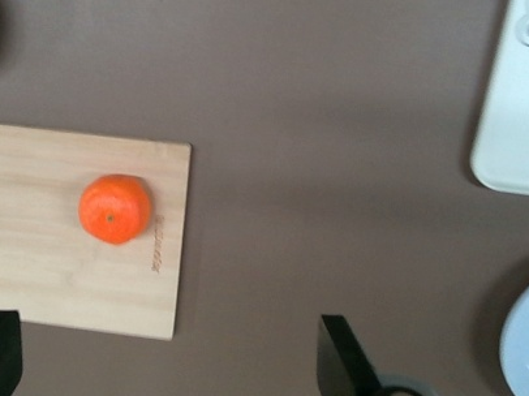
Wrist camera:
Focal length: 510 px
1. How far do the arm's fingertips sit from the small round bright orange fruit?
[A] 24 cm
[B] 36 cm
[B] 36 cm
